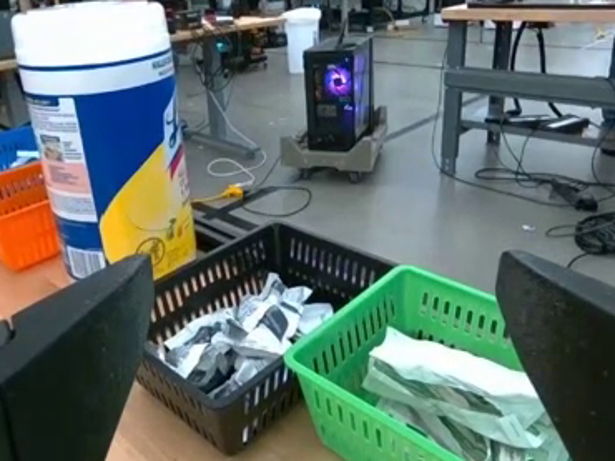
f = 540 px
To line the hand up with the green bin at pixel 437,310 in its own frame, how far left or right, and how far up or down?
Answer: In the gripper's frame, pointing the fingers straight at the green bin at pixel 437,310 calls for a shift of 8.7 cm to the right and 12.7 cm down.
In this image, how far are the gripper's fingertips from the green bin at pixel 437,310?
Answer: Something like 23.1 cm.
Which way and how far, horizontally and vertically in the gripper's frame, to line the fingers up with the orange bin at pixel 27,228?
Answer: Shift 21.4 cm to the left and 13.8 cm down.
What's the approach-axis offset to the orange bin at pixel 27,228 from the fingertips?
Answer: Close to 30.6 cm.
